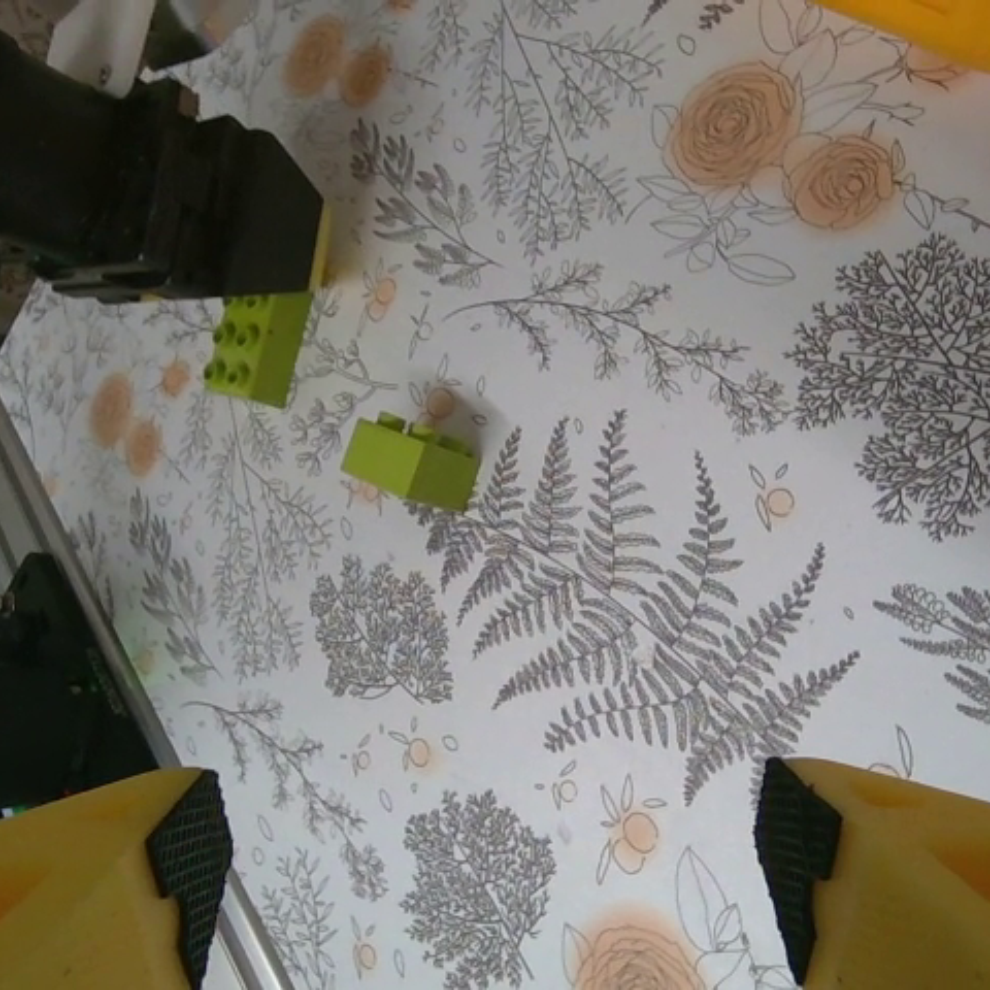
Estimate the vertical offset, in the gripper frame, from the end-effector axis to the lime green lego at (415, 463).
2.6 centimeters down
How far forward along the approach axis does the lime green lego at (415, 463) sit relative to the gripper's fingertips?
16.3 centimeters
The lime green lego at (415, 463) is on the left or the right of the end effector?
left
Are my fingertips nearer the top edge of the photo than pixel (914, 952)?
yes
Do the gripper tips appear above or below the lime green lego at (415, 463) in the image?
below
